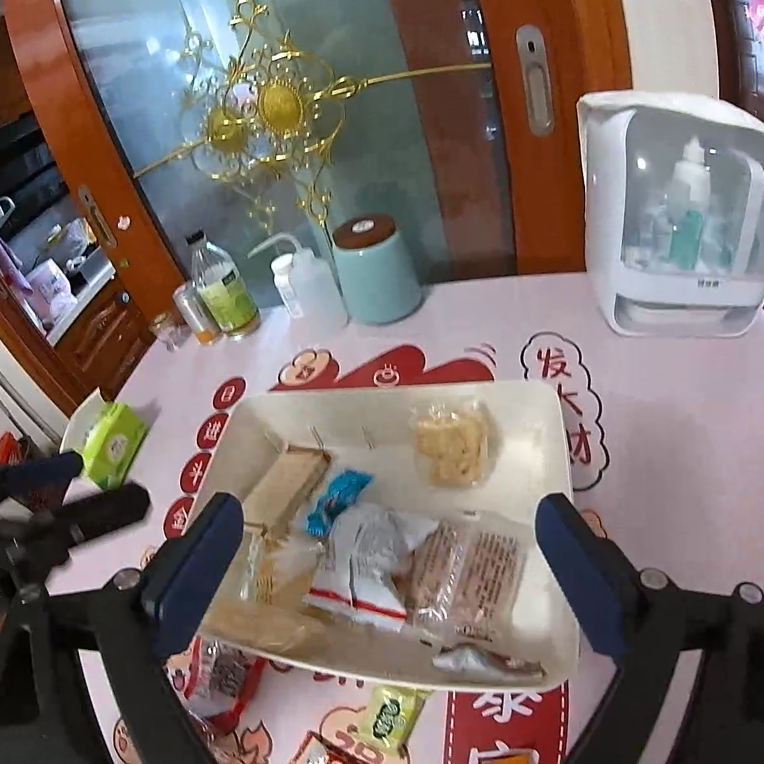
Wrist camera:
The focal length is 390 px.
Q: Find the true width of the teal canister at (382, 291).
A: 100 millimetres
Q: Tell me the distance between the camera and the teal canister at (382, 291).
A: 518 millimetres
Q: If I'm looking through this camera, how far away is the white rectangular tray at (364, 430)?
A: 398 millimetres
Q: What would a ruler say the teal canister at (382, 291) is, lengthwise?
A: 153 millimetres
